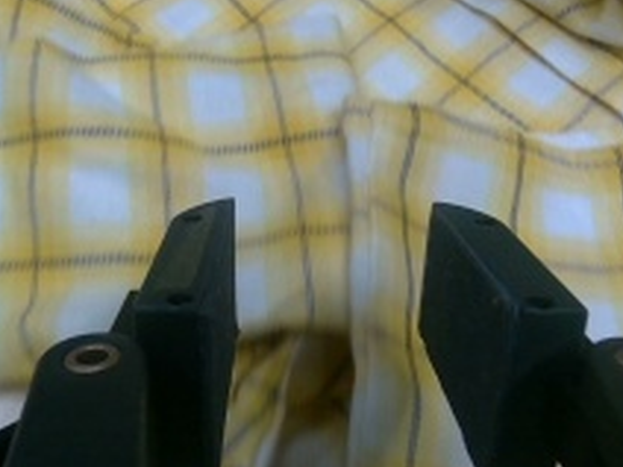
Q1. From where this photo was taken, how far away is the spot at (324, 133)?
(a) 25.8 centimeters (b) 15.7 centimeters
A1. b

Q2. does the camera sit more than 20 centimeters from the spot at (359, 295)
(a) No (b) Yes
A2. a

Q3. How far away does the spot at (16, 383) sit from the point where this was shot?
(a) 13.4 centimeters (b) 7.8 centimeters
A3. a

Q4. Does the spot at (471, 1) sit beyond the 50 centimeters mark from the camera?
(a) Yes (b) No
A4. b

